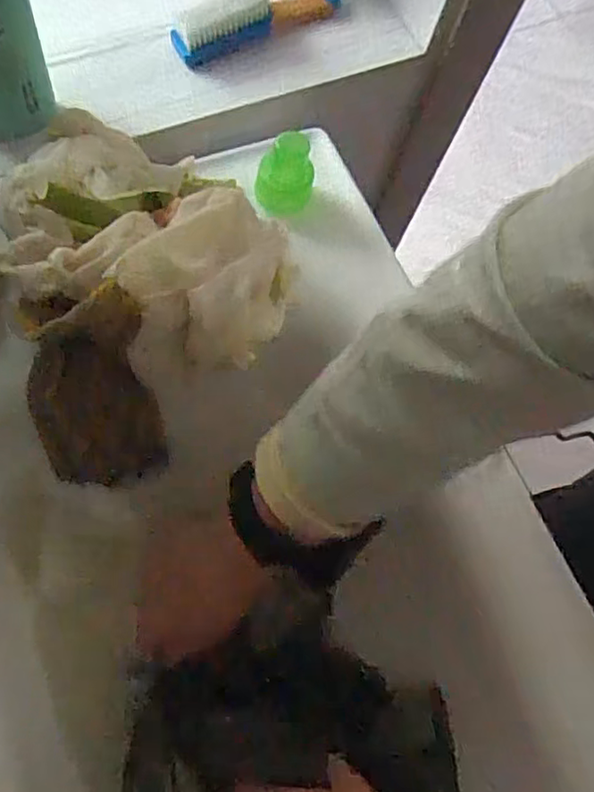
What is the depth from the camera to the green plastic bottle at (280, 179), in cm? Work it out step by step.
Edge pixels: (295, 130), (277, 217)
Actual span parallel to the image plane ≈ 6.7 cm
Span in pixels = √((295 - 277)² + (217 - 130)²) = 89 px
Focal length ≈ 630 px
Distance from the camera = focal length × actual span / span in pixels = 630 × 6.7 / 89 = 47.4 cm
